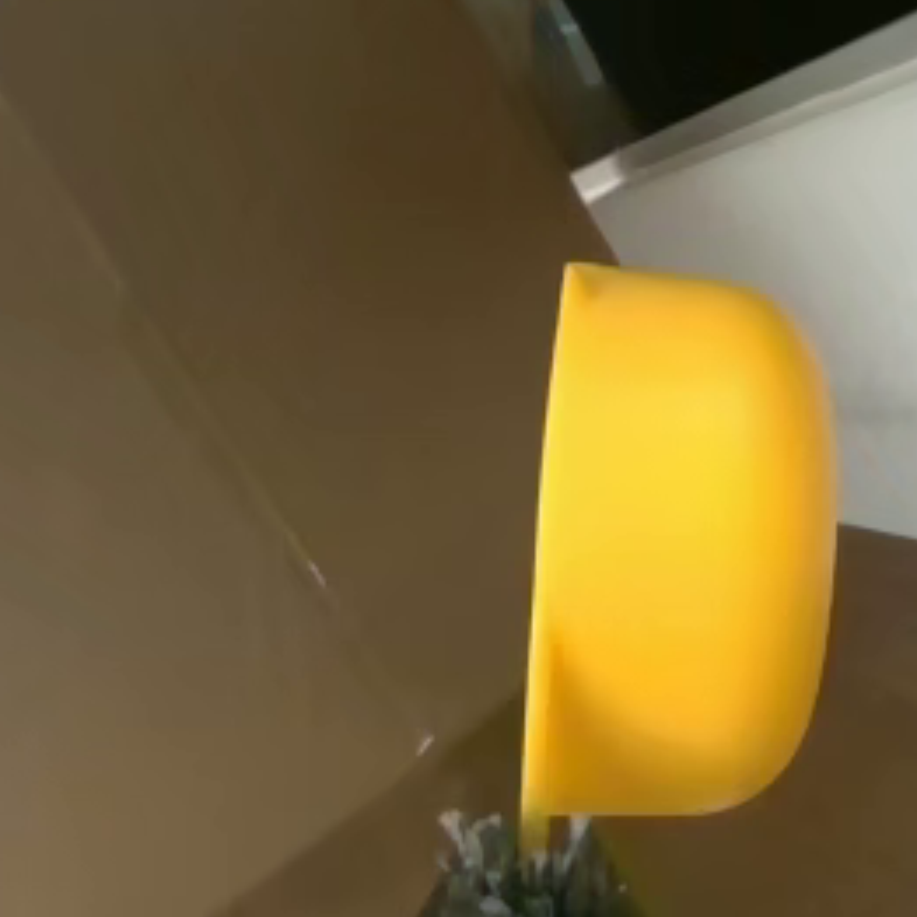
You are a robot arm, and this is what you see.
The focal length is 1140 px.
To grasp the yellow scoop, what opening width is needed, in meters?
about 0.03 metres
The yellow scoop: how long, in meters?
about 0.05 metres
